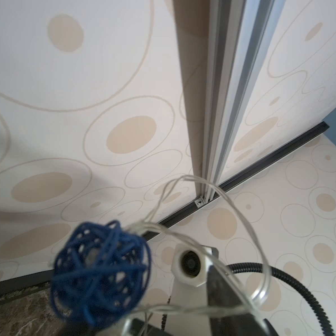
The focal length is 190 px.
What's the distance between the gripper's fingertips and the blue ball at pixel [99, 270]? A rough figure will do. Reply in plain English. It's 4cm.
